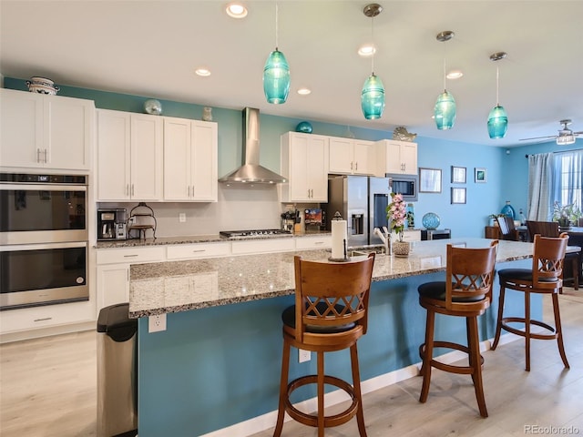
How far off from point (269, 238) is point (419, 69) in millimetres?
2482

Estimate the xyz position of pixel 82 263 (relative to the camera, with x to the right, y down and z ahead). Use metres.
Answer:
(-2.12, 0.46, 3.23)

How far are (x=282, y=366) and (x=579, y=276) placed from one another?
595 centimetres

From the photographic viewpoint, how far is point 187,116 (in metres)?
4.16

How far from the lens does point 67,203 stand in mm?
3178

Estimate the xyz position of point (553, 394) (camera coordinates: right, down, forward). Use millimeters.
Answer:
(1820, 1225, 2219)

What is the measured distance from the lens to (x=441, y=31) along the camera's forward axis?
7.84 ft

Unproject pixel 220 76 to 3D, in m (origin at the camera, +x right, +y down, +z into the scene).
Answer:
(-0.73, -1.46, 3.29)

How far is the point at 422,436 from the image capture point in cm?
183

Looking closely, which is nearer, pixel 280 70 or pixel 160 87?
pixel 280 70

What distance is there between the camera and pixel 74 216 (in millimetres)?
3209

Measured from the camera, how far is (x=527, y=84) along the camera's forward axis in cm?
346

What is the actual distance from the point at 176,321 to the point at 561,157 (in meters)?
7.88

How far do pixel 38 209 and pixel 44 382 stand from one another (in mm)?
1574

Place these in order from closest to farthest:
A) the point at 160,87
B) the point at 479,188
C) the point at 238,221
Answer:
the point at 160,87 < the point at 238,221 < the point at 479,188

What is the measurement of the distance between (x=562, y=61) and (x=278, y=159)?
3290 mm

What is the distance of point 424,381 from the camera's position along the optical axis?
7.10 feet

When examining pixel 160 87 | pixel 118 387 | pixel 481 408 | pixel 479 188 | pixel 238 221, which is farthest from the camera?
pixel 479 188

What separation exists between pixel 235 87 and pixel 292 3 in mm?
1639

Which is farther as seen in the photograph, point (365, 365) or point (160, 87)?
point (160, 87)

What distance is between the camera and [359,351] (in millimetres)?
2217

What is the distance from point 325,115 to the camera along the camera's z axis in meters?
4.69

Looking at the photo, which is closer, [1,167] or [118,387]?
[118,387]
